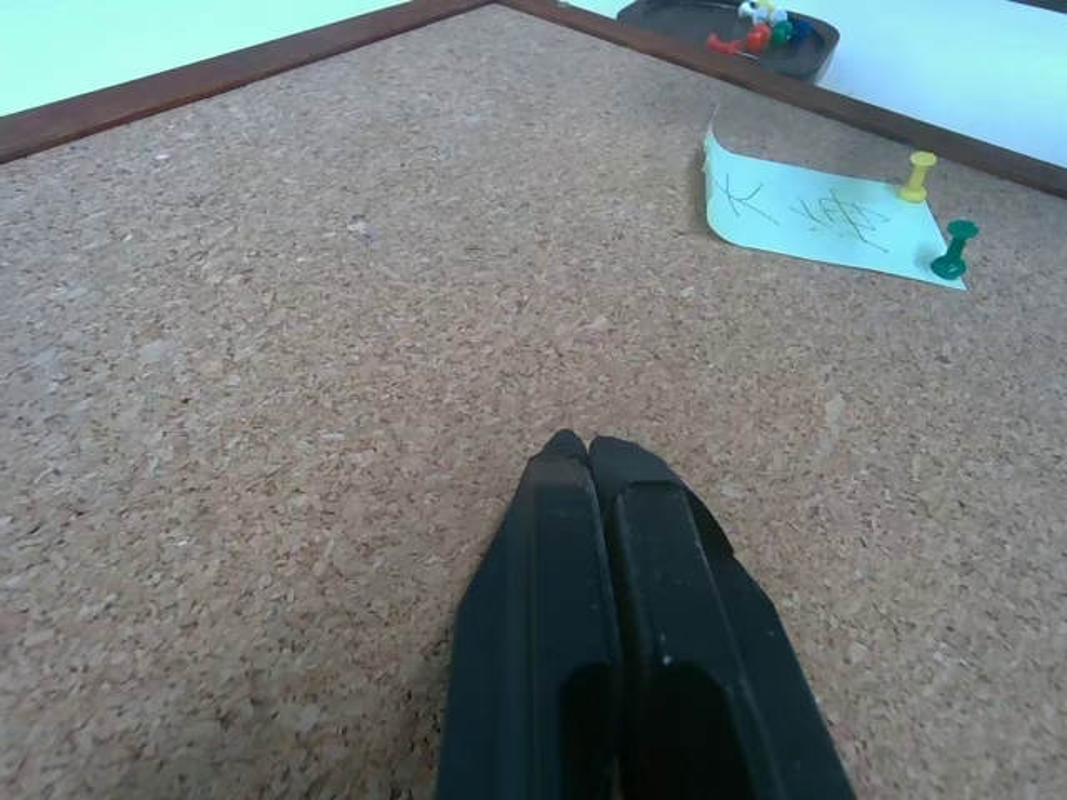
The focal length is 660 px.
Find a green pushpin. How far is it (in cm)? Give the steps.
Location: (951, 265)
Endpoints: (943, 277), (969, 220)
Size in pixels = sqrt((969 - 943)**2 + (277 - 220)**2) = 63 px
True size ~ 1.4 cm
Distance = focal length * true size / size in pixels = 660 * 1.4 / 63 = 14.7 cm
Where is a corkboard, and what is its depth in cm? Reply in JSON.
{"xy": [309, 299], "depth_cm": 13.0}
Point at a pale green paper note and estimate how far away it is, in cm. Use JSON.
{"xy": [772, 207], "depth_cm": 17.5}
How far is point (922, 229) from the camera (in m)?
0.176
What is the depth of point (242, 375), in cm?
11.4
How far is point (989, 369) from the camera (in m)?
0.138
